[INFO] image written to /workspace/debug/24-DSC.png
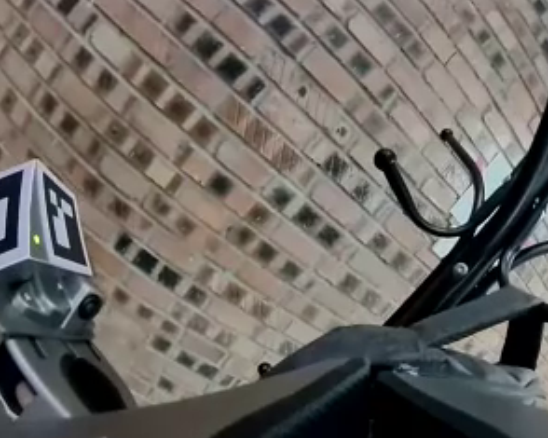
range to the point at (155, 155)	57.2 centimetres
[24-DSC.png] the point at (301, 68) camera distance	51.6 centimetres
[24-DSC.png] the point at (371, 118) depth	53.4 centimetres
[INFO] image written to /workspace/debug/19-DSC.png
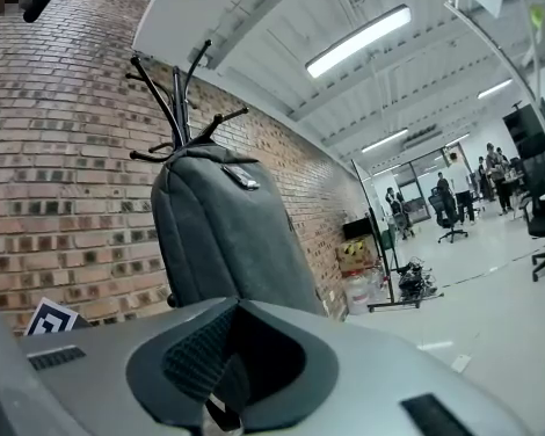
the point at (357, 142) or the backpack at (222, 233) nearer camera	The backpack at (222, 233)
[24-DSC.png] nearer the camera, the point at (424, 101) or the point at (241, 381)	The point at (424, 101)
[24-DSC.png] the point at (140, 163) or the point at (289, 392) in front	The point at (289, 392)
